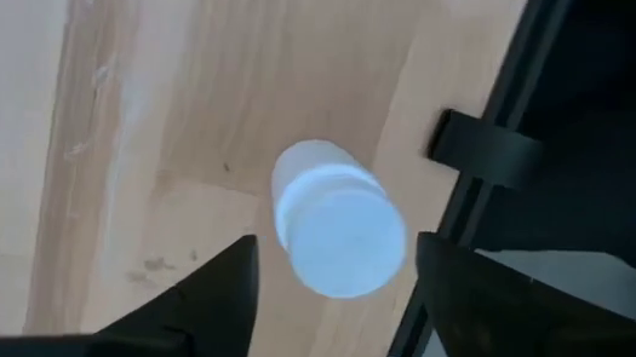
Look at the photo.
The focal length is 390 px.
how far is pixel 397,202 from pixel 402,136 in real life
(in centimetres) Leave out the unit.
3.3
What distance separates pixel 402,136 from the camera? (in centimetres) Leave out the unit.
18.7
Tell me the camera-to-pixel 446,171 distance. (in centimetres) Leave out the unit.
19.5
